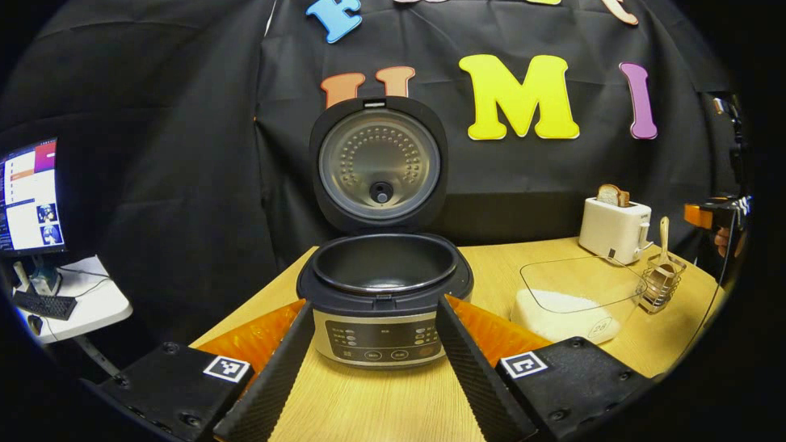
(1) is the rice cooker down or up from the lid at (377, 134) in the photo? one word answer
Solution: down
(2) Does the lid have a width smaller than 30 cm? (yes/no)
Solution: yes
